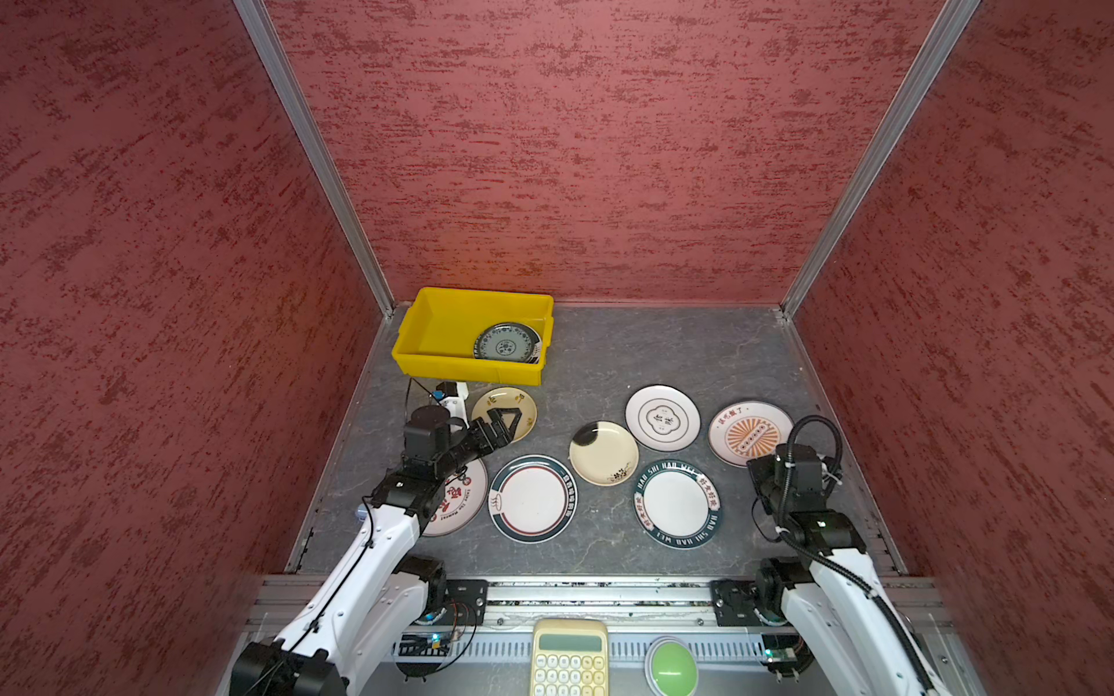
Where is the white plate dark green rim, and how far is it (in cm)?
(534, 357), 109.7 cm
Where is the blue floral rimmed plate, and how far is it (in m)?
(498, 341), 1.138 m
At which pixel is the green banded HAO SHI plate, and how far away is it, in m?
(677, 504), 0.874 m
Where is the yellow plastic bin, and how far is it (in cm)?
(440, 329), 118.3 cm
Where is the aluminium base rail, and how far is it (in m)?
(630, 615), 0.742 m
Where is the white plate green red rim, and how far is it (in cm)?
(533, 499), 86.9 cm
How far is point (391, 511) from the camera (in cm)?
55.5
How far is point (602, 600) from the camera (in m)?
0.772
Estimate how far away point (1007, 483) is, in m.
0.650
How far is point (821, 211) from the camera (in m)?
1.057
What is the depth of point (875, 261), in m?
0.947
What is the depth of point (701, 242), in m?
1.111
